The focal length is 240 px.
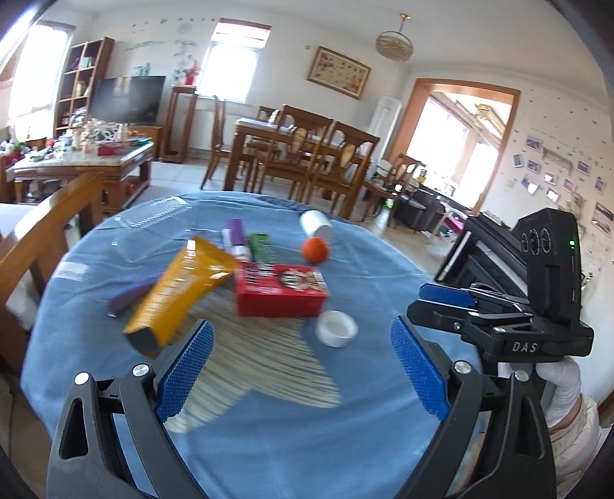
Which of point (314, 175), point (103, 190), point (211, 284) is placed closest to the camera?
point (211, 284)

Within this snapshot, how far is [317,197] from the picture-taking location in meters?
3.026

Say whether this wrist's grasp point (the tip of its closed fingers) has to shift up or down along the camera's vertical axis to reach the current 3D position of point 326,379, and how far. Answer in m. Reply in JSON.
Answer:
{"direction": "down", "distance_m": 0.070}

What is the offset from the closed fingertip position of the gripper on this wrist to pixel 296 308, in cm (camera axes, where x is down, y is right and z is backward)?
(1.5, -0.6, -9.4)

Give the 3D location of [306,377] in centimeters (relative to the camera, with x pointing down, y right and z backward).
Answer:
(10.1, 0.3, -17.9)

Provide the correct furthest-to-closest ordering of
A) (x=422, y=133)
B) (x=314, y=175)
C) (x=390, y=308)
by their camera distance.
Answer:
(x=422, y=133) > (x=314, y=175) > (x=390, y=308)

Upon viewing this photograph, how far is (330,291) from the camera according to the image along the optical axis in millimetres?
291

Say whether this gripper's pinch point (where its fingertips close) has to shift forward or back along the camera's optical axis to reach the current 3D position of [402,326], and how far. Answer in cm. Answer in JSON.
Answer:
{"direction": "back", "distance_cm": 3.6}

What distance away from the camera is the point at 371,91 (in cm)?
319.6

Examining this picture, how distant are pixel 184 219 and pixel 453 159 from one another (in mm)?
5354

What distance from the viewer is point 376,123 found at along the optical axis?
129.52 inches

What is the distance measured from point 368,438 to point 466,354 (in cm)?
19.8

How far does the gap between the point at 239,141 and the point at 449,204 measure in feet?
11.400

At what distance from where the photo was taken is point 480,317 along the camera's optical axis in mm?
102

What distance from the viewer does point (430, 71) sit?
102.21 inches

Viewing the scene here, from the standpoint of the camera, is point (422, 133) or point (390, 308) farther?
point (422, 133)

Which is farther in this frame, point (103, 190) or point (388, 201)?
point (388, 201)

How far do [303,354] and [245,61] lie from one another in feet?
12.770

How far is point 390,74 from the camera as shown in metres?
3.043

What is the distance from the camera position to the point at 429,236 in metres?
3.338

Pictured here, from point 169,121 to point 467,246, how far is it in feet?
12.740

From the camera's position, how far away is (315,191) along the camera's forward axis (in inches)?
126.73

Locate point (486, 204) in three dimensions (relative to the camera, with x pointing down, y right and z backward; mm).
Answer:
(-564, 1979, -1961)

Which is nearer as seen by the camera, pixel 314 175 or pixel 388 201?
pixel 314 175

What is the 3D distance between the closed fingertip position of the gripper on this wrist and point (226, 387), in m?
0.088

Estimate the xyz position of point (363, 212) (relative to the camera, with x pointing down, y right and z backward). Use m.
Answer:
(-0.599, 0.819, -3.127)

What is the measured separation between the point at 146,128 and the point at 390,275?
335.7 cm
